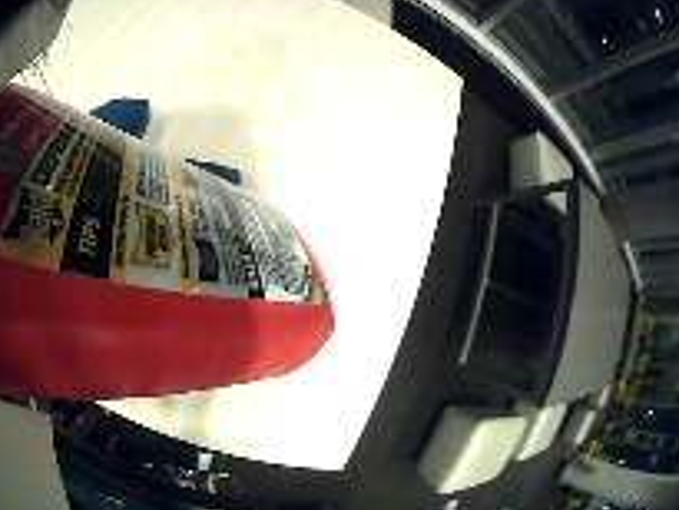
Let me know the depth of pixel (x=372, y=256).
41.6 centimetres

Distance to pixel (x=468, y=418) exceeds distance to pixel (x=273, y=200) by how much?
73.4 centimetres

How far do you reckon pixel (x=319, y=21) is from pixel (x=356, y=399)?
76.5 centimetres

